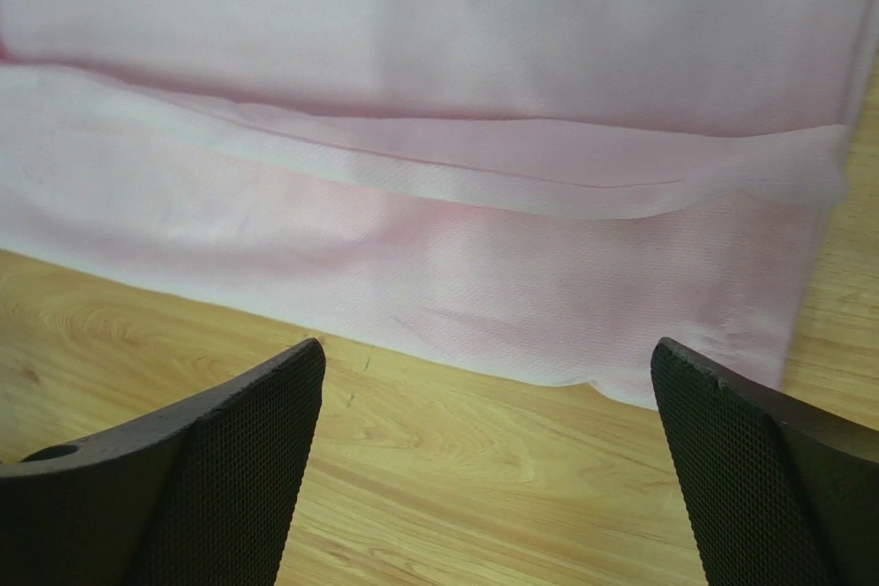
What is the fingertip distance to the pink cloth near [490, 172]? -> The Euclidean distance from the gripper fingertips to the pink cloth near [490, 172] is 0.075 meters.
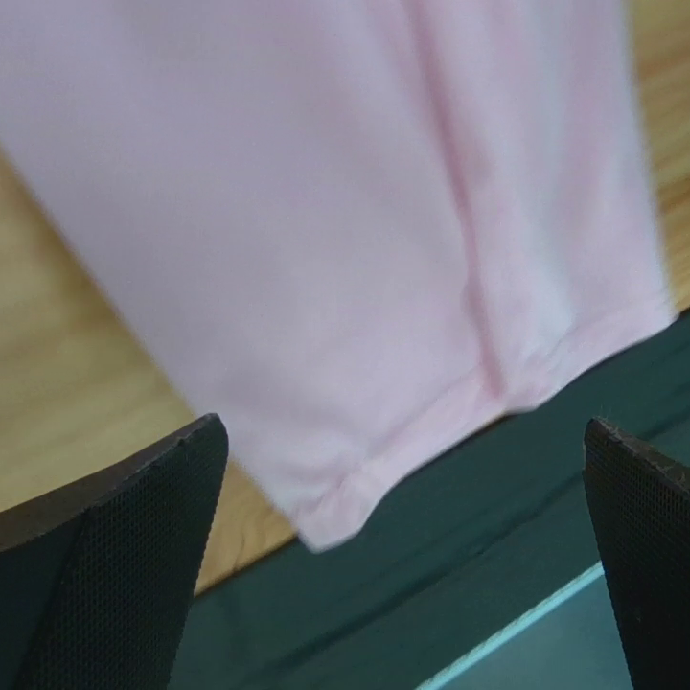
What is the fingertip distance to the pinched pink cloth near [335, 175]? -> The Euclidean distance from the gripper fingertips to the pinched pink cloth near [335, 175] is 0.127 meters.
